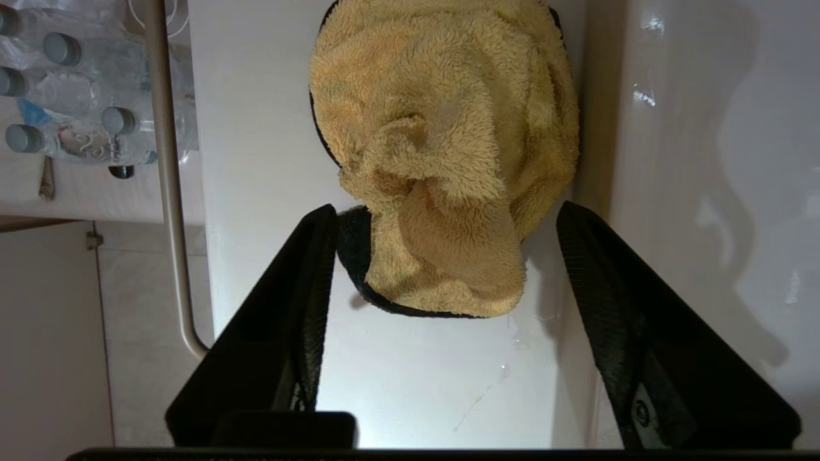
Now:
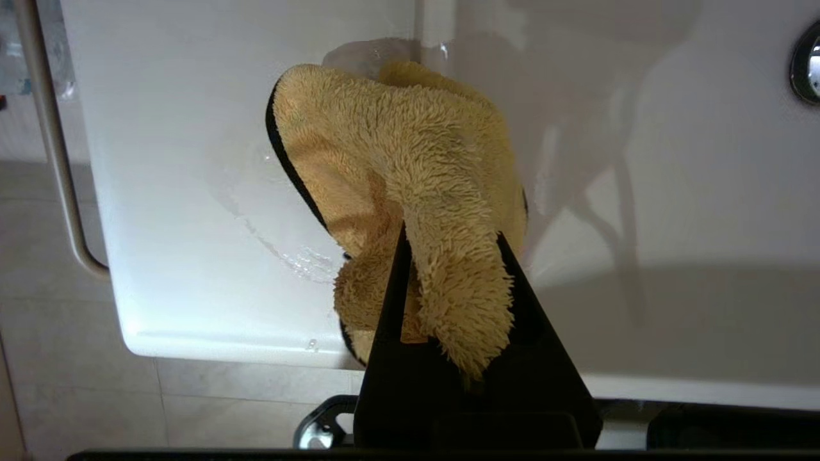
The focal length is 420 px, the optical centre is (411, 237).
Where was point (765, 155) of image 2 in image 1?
out of view
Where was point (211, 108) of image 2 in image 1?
[332, 180]
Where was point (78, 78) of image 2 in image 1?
[199, 153]
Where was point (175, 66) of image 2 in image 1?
[296, 136]
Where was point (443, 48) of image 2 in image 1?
hidden
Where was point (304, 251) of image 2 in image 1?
[431, 347]
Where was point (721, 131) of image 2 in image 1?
out of view
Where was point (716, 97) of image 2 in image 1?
out of view
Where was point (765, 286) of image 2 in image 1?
out of view
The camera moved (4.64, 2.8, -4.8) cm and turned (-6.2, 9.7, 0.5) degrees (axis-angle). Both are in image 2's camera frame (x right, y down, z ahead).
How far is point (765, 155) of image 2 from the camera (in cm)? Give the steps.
In image 1: out of view, so can't triangulate
Depth ~ 32.1 cm
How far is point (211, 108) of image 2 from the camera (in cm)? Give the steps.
In image 1: (332, 180)
Lens distortion: small
Without the rotation = (332, 180) rotated by (6.2, -9.7, -0.5) degrees = (252, 130)
Disparity in x = 252 - 211 = 41 px
Pixels from centre = 252 - 411 = -159 px
Depth = (focal length * move right - pixels from centre * move ahead) / disparity = (420 * 4.64 - (-159) * (-4.8)) / 41 = (1948.8 - 763.2) / 41 = 1185.6 / 41 = 28.9 cm
